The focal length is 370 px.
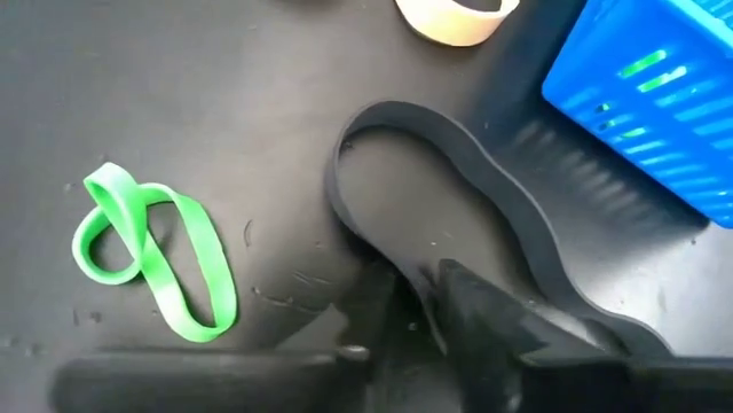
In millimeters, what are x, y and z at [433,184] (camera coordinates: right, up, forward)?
(19, 8, 113)

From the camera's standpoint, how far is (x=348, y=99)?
0.116m

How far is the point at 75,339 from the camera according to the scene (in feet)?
0.290

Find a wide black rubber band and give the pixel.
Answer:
(504, 218)

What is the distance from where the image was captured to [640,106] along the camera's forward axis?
0.363ft

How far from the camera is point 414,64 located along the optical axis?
0.123m

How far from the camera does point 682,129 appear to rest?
109 mm

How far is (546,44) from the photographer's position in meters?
0.138

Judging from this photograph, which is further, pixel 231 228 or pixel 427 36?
pixel 427 36

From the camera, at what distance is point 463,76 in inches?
4.98

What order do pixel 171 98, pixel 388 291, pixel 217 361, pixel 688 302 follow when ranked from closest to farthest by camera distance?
pixel 217 361 → pixel 388 291 → pixel 171 98 → pixel 688 302

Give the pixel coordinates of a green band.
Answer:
[155,258]

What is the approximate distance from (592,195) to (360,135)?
0.269 feet

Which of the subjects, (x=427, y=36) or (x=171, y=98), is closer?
(x=171, y=98)

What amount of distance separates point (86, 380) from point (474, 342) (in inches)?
2.12

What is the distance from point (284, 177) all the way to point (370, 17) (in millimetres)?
62

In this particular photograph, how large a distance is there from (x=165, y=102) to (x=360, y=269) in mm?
72

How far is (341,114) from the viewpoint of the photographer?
0.115 m

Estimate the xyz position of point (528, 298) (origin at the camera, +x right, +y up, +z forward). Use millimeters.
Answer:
(49, -27, 113)
